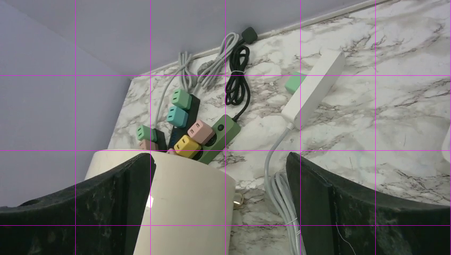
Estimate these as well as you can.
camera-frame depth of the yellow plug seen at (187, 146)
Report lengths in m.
0.49 m, roughly.

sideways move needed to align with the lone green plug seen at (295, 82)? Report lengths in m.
Looks like 0.14 m right.

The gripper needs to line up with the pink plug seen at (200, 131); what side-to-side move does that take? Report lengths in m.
I'd say 0.05 m left.

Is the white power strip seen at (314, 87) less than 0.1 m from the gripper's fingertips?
No

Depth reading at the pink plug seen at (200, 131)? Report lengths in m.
Depth: 0.48 m.

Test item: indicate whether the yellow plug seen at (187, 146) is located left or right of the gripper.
For the yellow plug seen at (187, 146), it's left.

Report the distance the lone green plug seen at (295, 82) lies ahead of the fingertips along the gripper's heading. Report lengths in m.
The lone green plug seen at (295, 82) is 0.29 m ahead.

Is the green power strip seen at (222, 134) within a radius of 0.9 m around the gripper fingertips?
Yes

